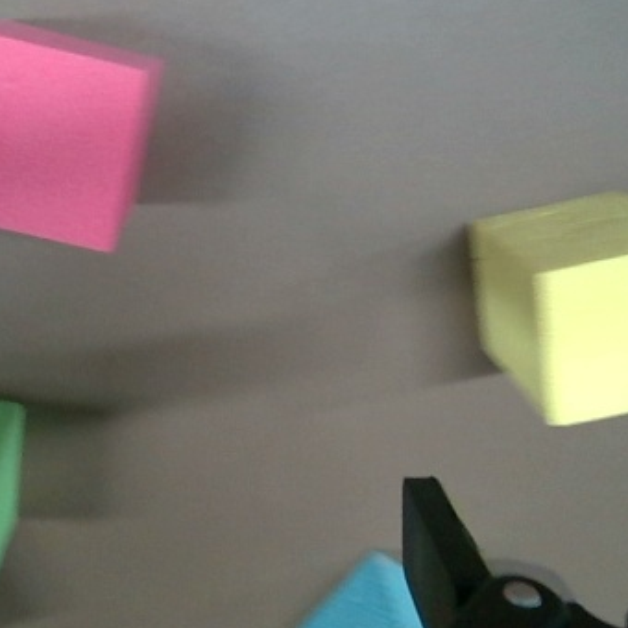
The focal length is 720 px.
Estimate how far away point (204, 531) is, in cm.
32.5
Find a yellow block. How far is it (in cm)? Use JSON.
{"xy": [599, 290], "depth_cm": 23.4}
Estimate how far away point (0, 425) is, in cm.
28.9
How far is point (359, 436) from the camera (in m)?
0.315
